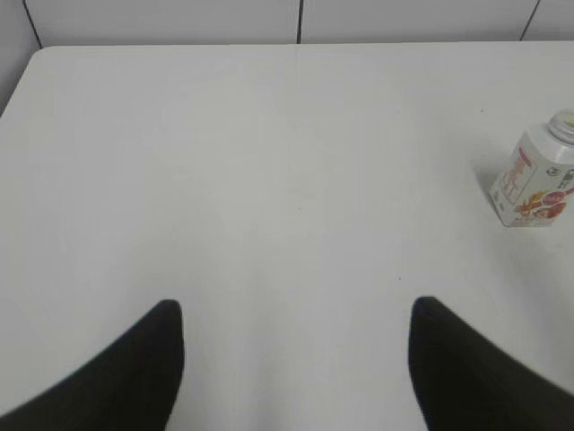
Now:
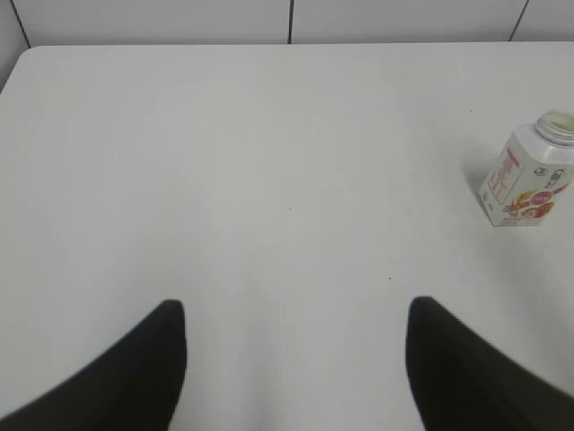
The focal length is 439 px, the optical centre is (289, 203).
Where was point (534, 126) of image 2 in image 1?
[547, 125]
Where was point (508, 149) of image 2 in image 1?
[520, 149]
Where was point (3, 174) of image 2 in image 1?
[15, 174]
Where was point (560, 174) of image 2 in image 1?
[572, 174]
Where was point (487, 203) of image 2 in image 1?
[498, 203]
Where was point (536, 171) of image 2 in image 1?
[549, 171]
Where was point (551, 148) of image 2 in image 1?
[564, 148]
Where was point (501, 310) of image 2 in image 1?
[513, 311]
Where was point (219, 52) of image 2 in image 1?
[228, 52]
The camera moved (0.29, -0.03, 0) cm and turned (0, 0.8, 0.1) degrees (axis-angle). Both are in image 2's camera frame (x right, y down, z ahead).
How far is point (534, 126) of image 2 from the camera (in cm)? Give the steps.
Same point in image 1: (547, 125)
Lens distortion: small
Without the rotation = (547, 125) rotated by (0, -0.8, -0.1) degrees = (539, 125)
Shift in x = 539 − 534 = 5 px, too small to triangulate
Depth ≈ 36.5 cm
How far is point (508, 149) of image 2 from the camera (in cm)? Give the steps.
Same point in image 1: (520, 149)
Lens distortion: small
Without the rotation = (520, 149) rotated by (0, -0.8, -0.1) degrees = (512, 149)
Shift in x = 512 − 508 = 4 px, too small to triangulate
Depth ≈ 38.1 cm
